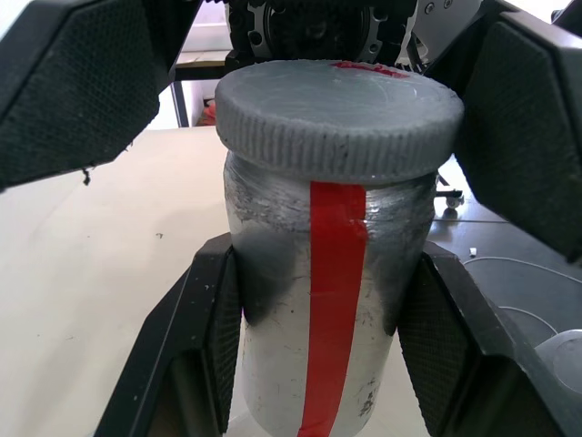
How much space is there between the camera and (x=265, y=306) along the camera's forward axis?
0.08m

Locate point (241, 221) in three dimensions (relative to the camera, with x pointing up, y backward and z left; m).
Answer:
(0.000, -0.071, 0.010)

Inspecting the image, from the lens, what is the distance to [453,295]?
6.5 cm

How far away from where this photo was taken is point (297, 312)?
0.07 m

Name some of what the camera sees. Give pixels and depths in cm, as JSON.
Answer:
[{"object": "grey ribbed lid", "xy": [336, 114], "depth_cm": 5.9}, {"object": "jar", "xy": [332, 299], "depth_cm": 7.0}]

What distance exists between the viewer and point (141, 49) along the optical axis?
0.207 ft

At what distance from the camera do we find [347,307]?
2.79 inches

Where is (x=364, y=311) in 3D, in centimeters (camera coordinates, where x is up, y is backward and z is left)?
(-1.9, -7.2, -1.5)

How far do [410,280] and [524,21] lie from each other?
0.176ft

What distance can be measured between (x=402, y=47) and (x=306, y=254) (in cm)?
7.6

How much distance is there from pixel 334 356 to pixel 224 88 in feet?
0.20

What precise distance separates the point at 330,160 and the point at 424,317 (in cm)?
4.1

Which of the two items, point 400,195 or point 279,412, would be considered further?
point 279,412

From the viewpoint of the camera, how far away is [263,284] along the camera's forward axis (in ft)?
0.24

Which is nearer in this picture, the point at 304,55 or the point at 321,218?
the point at 321,218

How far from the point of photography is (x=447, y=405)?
63 millimetres

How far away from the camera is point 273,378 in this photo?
0.09m

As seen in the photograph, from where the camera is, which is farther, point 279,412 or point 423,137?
point 279,412
